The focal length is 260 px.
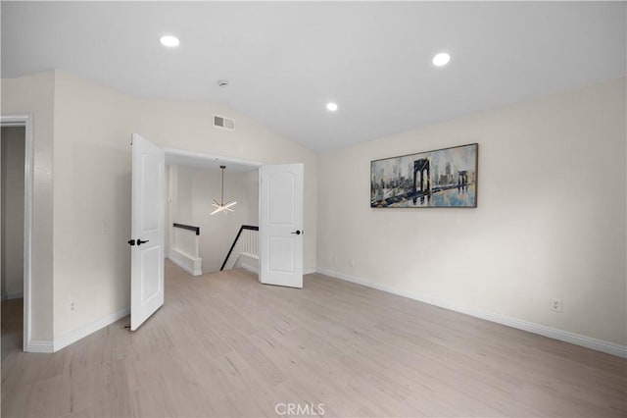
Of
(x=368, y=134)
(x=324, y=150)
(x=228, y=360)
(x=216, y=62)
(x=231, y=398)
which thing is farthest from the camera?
(x=324, y=150)

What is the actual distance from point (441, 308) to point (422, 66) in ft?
9.83

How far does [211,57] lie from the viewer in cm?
272

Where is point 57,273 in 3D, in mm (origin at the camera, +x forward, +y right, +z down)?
(2527, -2455, 615)

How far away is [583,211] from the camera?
2.59 m

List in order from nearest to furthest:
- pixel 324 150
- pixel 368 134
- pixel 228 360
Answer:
pixel 228 360, pixel 368 134, pixel 324 150

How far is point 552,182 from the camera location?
2.76 meters

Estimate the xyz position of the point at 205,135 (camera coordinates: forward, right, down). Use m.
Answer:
(3.95, -1.62, -1.09)

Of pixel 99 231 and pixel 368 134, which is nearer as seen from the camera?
pixel 99 231

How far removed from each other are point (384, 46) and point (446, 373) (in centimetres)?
291

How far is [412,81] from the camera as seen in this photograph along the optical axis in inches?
115

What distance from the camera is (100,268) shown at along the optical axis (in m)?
2.93

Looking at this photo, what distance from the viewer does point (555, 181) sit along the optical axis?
2740 millimetres

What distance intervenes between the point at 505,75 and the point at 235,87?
120 inches

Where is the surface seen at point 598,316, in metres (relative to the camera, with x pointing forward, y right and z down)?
(2.53, 2.73, 1.03)

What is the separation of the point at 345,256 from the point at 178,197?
4880mm

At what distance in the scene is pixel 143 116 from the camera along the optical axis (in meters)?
3.41

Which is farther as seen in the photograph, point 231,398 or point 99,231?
point 99,231

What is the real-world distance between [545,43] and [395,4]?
4.37 ft

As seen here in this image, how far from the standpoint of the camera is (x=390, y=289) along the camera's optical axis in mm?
4227

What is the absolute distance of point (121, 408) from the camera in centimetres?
173

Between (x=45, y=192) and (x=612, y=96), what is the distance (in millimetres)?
5392

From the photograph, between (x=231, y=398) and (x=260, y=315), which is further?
(x=260, y=315)
